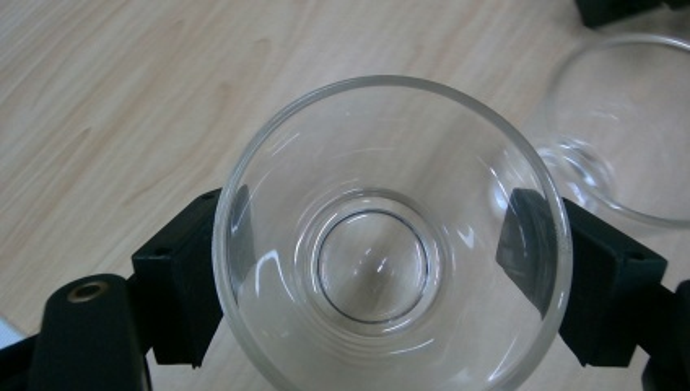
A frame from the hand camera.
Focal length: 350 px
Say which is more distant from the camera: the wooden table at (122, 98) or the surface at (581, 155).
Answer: the wooden table at (122, 98)
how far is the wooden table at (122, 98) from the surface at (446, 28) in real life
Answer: 22.2 cm
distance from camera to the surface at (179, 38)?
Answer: 24.6 cm
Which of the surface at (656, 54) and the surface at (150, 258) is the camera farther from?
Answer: the surface at (656, 54)
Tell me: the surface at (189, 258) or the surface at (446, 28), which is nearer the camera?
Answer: the surface at (189, 258)
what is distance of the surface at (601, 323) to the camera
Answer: 6.8 cm
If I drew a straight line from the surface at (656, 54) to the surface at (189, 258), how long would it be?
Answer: 28.0 cm
